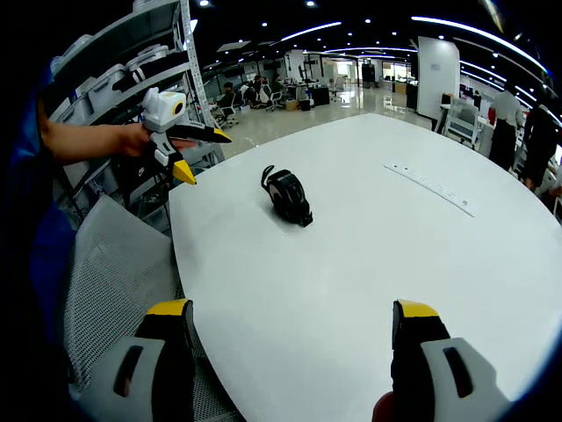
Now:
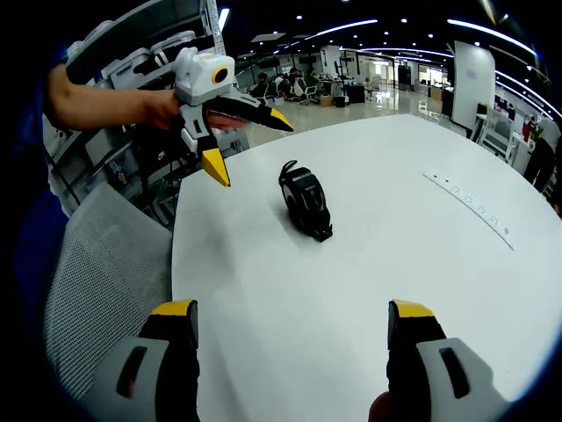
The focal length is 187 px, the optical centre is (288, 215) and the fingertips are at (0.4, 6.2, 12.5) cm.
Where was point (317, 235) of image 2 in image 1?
[301, 222]
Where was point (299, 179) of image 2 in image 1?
[283, 179]
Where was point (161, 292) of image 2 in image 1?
[169, 291]
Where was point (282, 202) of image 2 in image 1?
[267, 201]
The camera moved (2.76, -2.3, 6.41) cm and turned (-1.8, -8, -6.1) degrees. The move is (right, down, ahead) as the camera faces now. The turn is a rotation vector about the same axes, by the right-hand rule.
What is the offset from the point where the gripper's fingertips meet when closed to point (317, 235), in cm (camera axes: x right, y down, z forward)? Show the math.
Match in image 1: (301, 222)
Lens distortion: small
Without the rotation = (301, 222) rotated by (1.8, 8, 6.1) degrees = (327, 219)
Parallax in y = 219 − 235 = -16 px
Pixels from centre = 219 − 215 = 4 px
Depth = (focal length × move down − pixels from centre × move ahead) / parallax = (187 × (-2.3) − 4 × 6.41) / (-16) = (-430.1 − 25.64) / (-16) = -455.74 / (-16) = 28.5 cm
Right of the camera ≈ 4.6 cm
Down from the camera ≈ 3.0 cm
From the fingertips = (right, down, depth) − fingertips = (4.6, 3.0, 28.5) − (0.4, 6.2, 12.5) = (4.2, -3.2, 16.0) cm
Would the fingertips close on that exact spot? no
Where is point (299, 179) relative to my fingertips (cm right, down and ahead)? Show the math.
Match in image 1: (283, 179)
Lens distortion: small
Without the rotation = (283, 179) rotated by (1.8, 8, 6.1) degrees = (313, 174)
Parallax in x = 313 − 299 = 14 px
Pixels from centre = 313 − 288 = 25 px
Depth = (focal length × move right − pixels from centre × move ahead) / parallax = (187 × 2.76 − 25 × 6.41) / 14 = (516.12 − 160.25) / 14 = 355.87 / 14 = 25.4 cm
Right of the camera ≈ 1.6 cm
Down from the camera ≈ -5.0 cm
From the fingertips = (right, down, depth) − fingertips = (1.6, -5.0, 25.4) − (0.4, 6.2, 12.5) = (1.2, -11.2, 12.9) cm
Would the fingertips close on that exact spot? no
